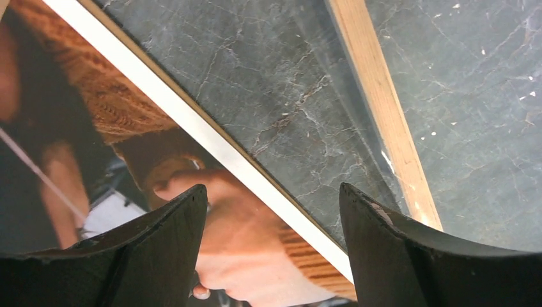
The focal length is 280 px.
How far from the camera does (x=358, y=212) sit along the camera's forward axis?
11.2 centimetres

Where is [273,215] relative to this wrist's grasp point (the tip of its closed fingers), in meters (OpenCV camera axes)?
(0.001, 0.029, 0.069)

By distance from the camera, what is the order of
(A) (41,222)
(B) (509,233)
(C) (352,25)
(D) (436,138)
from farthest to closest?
1. (A) (41,222)
2. (B) (509,233)
3. (D) (436,138)
4. (C) (352,25)

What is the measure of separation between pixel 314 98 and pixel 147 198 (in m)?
0.15

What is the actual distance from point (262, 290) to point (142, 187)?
0.14 metres

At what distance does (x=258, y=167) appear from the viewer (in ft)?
0.68

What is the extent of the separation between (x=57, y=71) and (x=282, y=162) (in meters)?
0.17

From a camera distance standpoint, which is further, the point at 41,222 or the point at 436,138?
the point at 41,222

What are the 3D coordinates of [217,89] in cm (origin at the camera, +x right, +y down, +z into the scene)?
(-4.0, -4.5, 19.1)

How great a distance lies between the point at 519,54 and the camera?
16.5cm

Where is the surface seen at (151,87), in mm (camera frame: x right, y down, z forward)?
(-85, -46, 189)

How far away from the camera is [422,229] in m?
0.09

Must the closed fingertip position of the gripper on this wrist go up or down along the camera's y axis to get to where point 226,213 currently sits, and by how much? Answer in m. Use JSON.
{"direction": "down", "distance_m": 0.029}

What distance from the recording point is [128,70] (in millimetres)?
187

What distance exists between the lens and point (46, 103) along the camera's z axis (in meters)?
0.20

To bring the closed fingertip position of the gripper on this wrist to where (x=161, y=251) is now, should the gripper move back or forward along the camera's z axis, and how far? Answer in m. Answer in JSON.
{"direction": "back", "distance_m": 0.062}

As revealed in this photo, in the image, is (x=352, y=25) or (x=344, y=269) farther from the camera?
(x=344, y=269)

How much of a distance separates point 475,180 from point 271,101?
0.16 metres

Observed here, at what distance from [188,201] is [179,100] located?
100 millimetres

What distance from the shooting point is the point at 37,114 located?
0.21m

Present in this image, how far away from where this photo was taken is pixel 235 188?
0.698 feet

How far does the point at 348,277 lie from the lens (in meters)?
0.23

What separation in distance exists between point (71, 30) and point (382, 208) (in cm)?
21.9

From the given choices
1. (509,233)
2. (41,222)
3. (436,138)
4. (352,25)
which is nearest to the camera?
(352,25)

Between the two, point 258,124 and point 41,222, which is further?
point 41,222

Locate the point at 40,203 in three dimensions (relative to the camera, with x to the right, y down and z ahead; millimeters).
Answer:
(-207, 43, 241)

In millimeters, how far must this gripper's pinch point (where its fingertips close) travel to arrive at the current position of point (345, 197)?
39
